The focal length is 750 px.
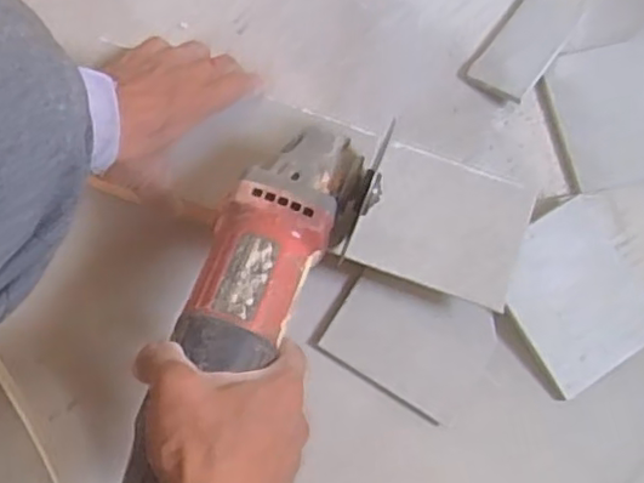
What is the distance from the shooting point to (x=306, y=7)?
64.5 cm

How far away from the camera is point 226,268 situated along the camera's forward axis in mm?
431

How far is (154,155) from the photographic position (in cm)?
50.1

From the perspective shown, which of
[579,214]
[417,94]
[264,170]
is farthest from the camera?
[417,94]

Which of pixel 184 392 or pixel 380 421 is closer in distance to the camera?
pixel 184 392

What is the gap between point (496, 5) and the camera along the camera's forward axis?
25.39 inches

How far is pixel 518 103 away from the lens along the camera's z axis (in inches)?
24.23

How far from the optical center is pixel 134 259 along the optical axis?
57.5 cm

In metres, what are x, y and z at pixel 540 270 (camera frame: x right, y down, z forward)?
(0.162, 0.021, 0.561)

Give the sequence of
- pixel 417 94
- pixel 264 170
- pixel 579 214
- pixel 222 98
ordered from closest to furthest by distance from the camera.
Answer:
pixel 264 170 → pixel 222 98 → pixel 579 214 → pixel 417 94

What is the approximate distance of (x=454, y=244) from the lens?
21.13 inches

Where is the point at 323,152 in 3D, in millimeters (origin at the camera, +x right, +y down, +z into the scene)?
(1, -55, 468)

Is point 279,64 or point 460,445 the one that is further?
point 279,64

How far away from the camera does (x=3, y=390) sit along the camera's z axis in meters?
0.544

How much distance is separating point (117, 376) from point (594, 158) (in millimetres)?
410

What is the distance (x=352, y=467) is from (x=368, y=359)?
0.257ft

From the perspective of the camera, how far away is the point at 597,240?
570 mm

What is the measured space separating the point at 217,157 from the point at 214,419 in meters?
0.234

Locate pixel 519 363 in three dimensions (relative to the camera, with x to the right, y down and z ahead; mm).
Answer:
(147, 91, 564)

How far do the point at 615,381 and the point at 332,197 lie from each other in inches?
10.46

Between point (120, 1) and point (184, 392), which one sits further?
point (120, 1)

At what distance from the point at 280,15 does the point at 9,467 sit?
16.33 inches

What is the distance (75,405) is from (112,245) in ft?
0.397
